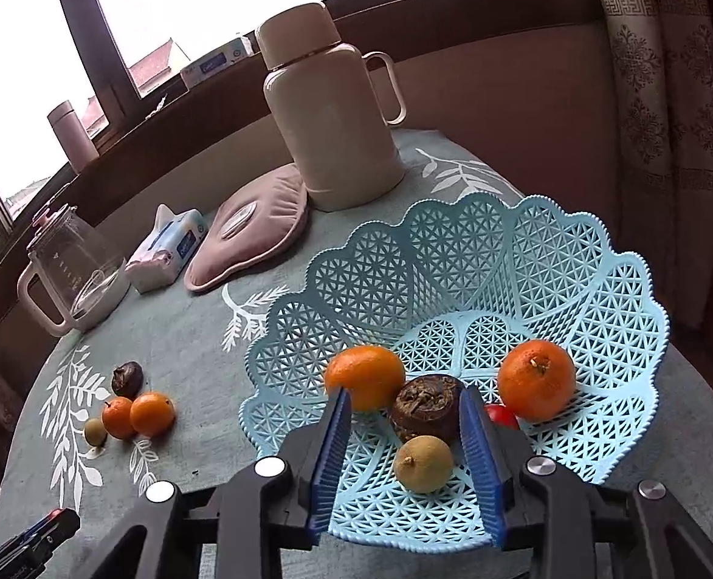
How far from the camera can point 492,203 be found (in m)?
0.230

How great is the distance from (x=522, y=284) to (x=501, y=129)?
0.581 m

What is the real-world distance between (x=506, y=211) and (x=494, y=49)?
22.04 inches

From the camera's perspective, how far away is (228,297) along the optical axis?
14.81 inches

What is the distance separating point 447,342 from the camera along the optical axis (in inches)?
8.87

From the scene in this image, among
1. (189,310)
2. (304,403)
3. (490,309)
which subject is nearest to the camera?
(304,403)

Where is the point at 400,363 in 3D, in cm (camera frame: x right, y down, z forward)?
(2.3, 4.0, 19.9)

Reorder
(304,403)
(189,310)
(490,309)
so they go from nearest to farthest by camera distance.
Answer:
(304,403)
(490,309)
(189,310)

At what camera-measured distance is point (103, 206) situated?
2.097 feet

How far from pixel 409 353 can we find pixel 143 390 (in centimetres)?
27.6

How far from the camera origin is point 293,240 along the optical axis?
1.287 ft

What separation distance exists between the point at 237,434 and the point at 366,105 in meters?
0.347

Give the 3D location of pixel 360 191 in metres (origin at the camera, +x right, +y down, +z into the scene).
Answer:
(0.003, -0.113, 0.419)

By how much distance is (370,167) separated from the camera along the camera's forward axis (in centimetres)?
41.1

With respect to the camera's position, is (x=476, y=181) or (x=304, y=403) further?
(x=476, y=181)

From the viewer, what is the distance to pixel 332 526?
116 mm

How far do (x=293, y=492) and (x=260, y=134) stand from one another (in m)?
0.660

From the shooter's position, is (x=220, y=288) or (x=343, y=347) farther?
(x=220, y=288)

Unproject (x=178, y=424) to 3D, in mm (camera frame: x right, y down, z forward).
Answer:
(-150, 108, 269)

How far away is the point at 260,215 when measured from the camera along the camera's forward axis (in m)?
0.407

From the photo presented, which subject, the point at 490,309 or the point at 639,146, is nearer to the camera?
the point at 490,309

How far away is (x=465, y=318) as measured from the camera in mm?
235

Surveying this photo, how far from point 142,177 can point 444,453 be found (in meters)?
0.726
